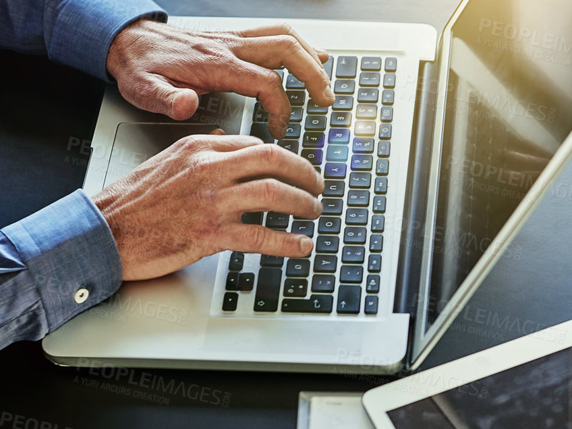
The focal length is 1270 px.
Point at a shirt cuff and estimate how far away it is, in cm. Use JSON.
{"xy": [68, 256], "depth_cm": 91.6}
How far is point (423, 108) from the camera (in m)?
1.070
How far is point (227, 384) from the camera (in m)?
0.914
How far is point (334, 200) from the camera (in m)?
0.998
